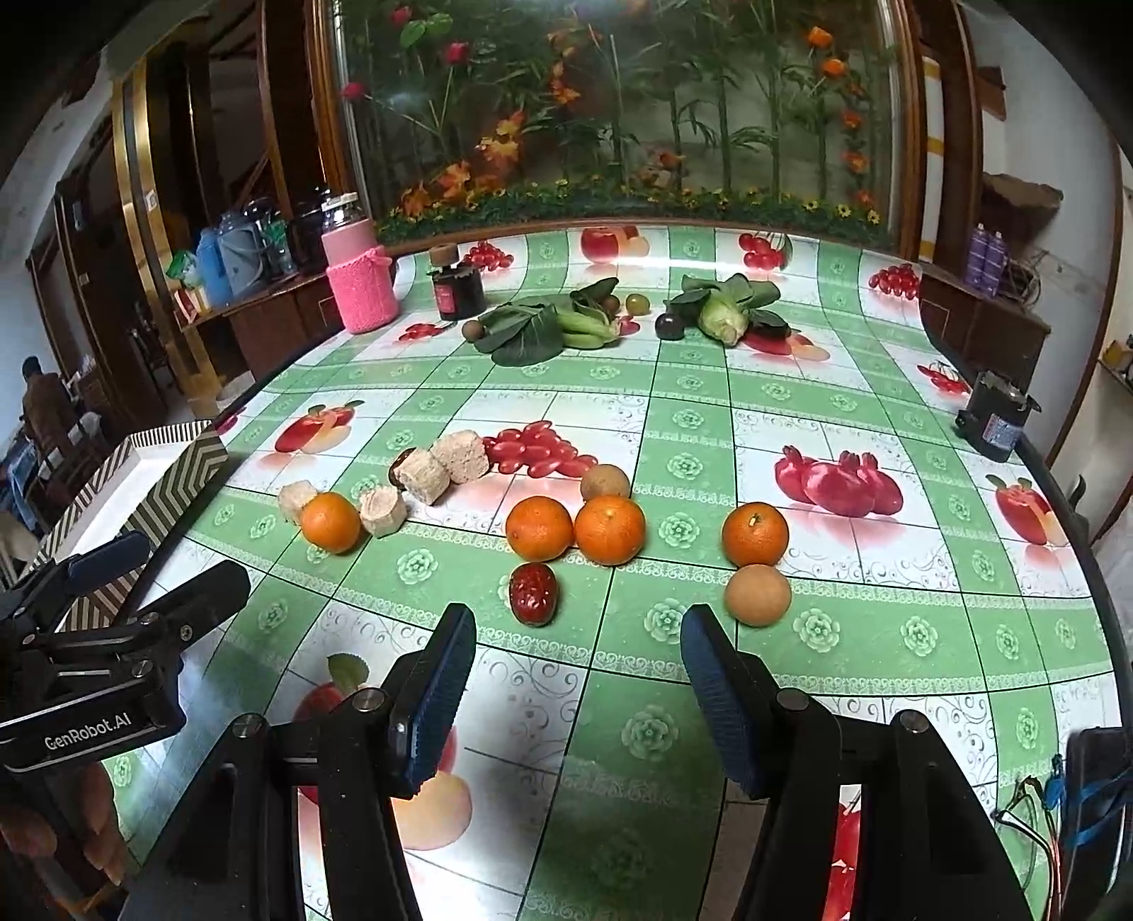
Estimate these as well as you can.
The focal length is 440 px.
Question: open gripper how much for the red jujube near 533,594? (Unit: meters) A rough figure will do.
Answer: 0.02

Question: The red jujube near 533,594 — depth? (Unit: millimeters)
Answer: 176

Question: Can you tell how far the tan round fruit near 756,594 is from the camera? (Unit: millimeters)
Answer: 162

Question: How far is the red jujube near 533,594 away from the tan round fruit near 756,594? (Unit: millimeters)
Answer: 91

